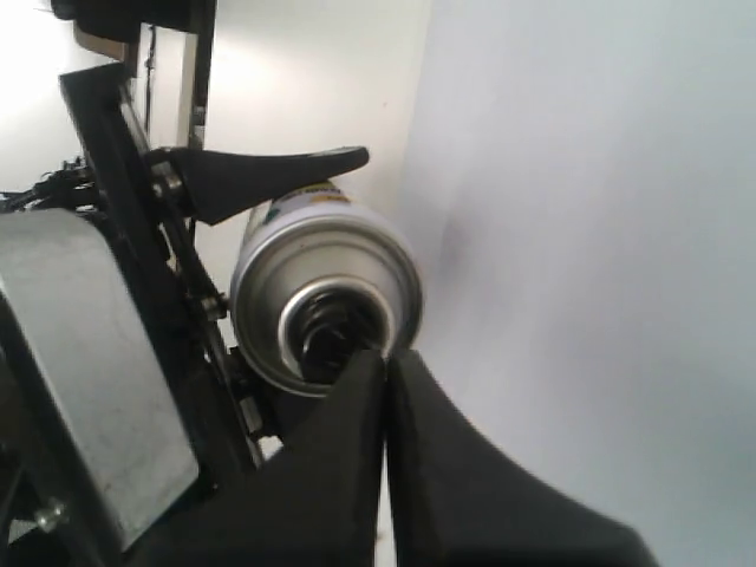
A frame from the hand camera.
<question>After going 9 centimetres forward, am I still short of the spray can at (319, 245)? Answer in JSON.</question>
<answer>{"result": false}</answer>
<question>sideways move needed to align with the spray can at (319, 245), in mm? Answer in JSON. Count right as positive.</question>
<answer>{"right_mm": -17}</answer>
